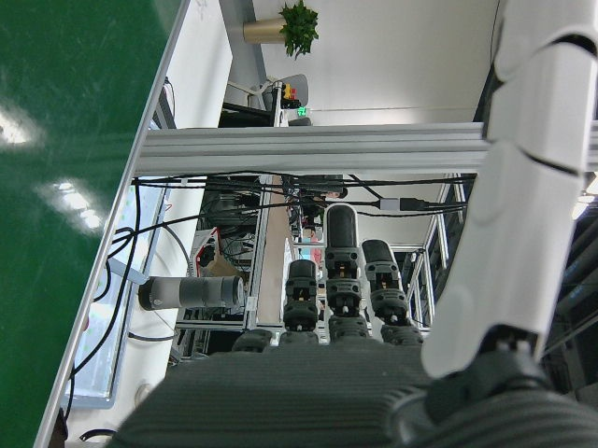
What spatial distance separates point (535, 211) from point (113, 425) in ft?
3.237

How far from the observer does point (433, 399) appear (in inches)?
3.55

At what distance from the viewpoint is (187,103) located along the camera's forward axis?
51.51 inches

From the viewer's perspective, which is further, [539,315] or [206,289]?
[206,289]

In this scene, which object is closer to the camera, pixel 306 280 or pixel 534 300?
pixel 534 300

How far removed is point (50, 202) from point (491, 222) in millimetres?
275

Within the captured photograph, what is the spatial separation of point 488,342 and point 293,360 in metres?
0.047

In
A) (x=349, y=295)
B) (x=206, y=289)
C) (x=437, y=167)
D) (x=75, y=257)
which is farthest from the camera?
(x=206, y=289)

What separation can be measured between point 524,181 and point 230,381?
77 mm

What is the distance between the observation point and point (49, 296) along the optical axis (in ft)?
0.908

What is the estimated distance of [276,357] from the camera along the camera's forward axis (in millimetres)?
110

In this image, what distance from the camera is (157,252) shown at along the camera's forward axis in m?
1.091

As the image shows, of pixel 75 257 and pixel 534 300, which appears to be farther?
pixel 75 257

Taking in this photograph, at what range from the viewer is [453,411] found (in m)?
0.085

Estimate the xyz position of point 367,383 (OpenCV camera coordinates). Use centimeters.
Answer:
(1.5, 3.6, 9.9)

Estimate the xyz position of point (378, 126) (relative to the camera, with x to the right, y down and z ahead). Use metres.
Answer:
(0.099, -0.127, 0.548)

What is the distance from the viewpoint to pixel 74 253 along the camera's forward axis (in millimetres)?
302

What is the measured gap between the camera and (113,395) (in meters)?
0.821

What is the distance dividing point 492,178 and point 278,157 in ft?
1.548

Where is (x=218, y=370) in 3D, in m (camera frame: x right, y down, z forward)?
(-0.020, 0.035, 0.105)

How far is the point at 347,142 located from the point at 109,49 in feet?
0.952

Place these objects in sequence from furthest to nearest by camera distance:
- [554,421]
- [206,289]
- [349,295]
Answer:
[206,289]
[349,295]
[554,421]

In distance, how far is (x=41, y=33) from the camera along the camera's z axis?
10.54 inches
